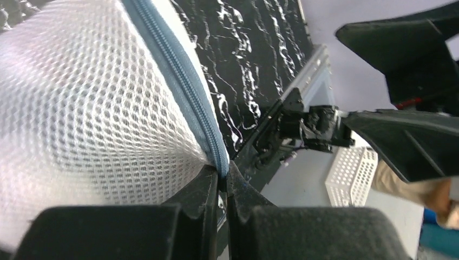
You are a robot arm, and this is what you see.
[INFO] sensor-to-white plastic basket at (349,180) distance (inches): 28.1
